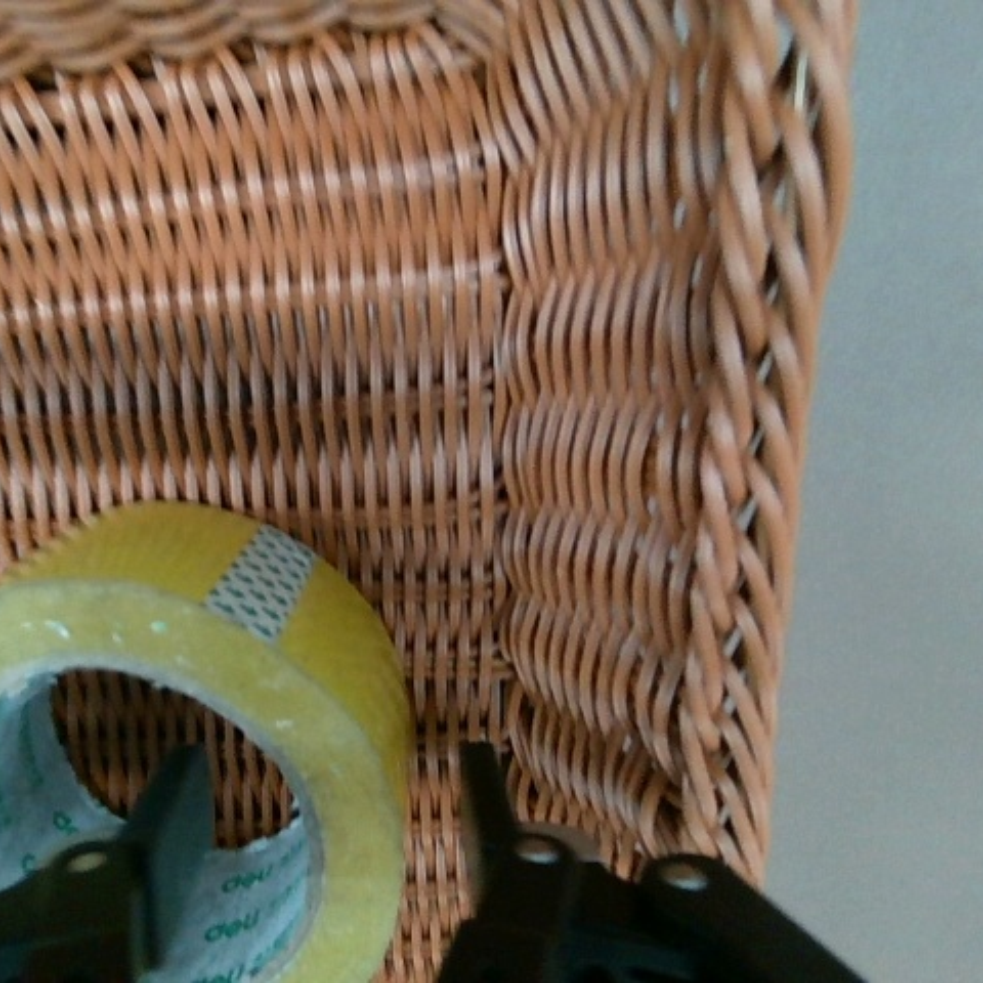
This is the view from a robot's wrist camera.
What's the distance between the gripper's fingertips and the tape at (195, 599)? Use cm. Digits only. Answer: 5.4
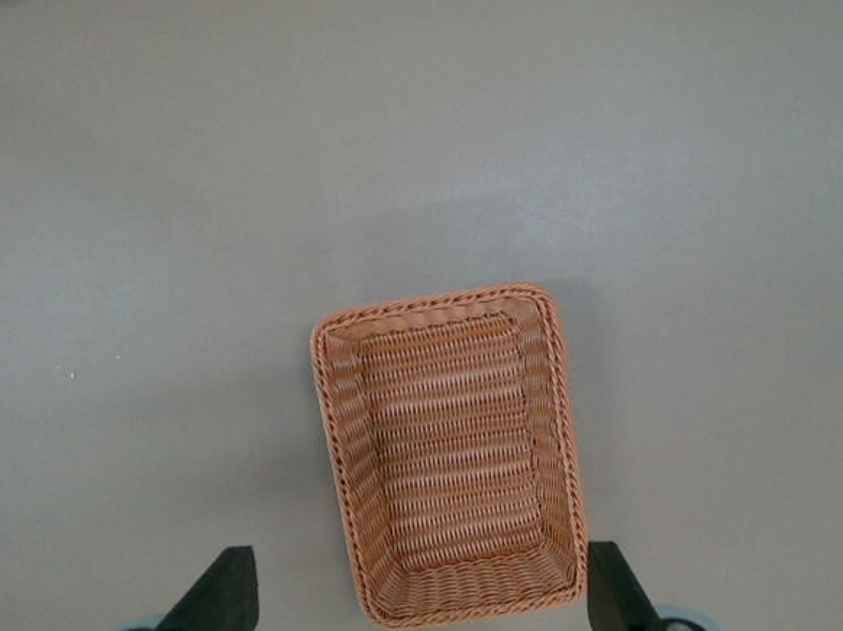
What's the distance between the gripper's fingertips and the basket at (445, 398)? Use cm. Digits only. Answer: 44.2
